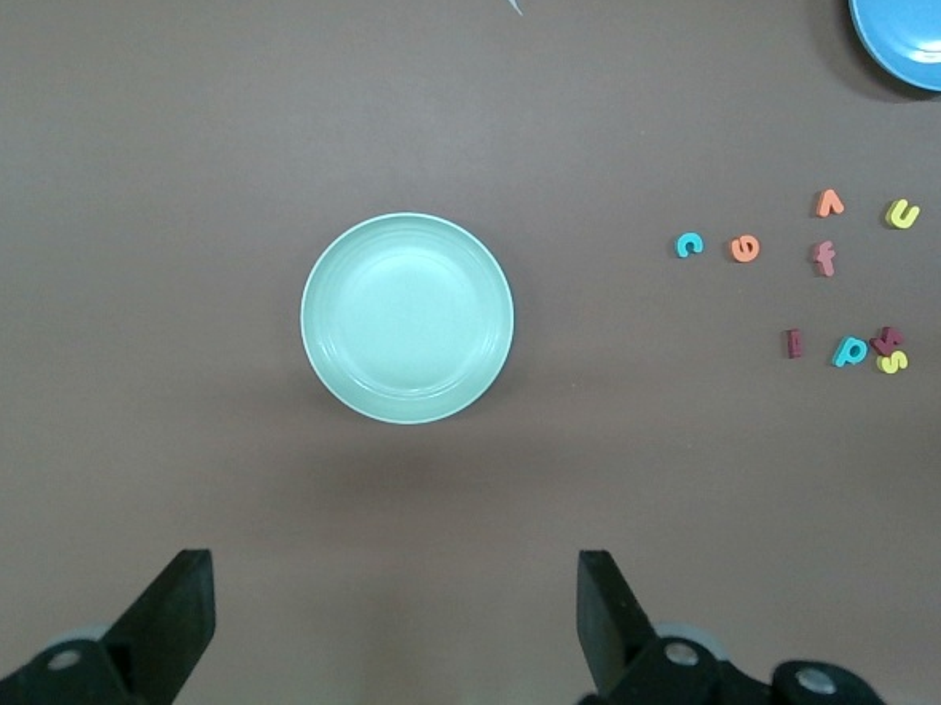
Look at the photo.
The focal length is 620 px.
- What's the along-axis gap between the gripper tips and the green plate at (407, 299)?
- approx. 43.1 cm
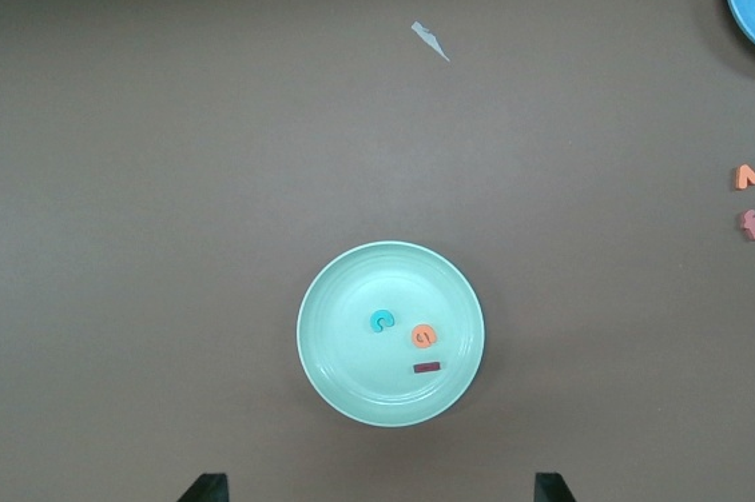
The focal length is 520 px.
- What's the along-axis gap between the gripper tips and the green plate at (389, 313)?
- approx. 39.8 cm
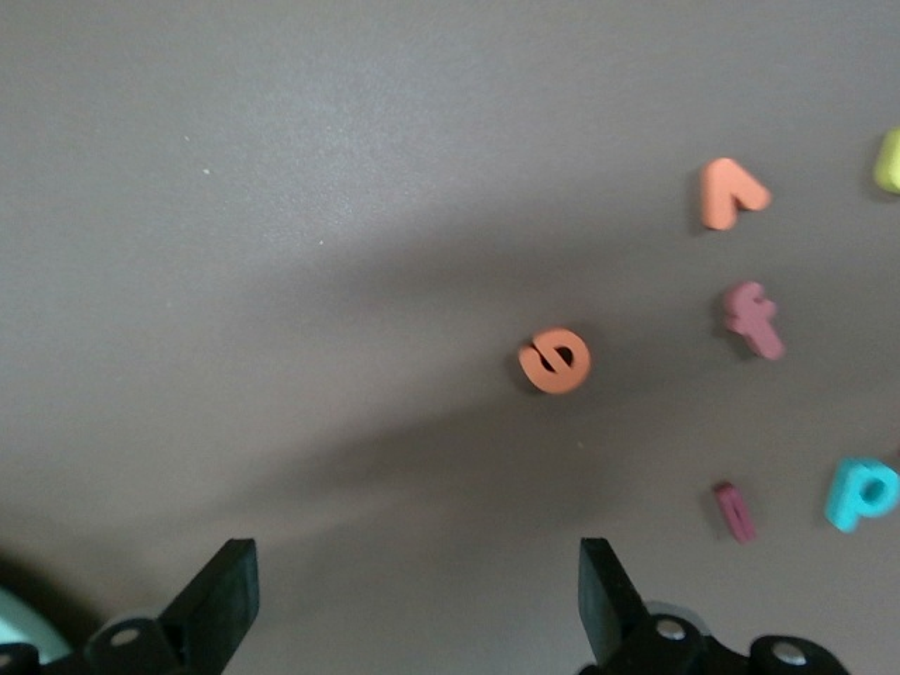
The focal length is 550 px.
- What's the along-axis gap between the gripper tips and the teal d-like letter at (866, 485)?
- approx. 7.4 cm
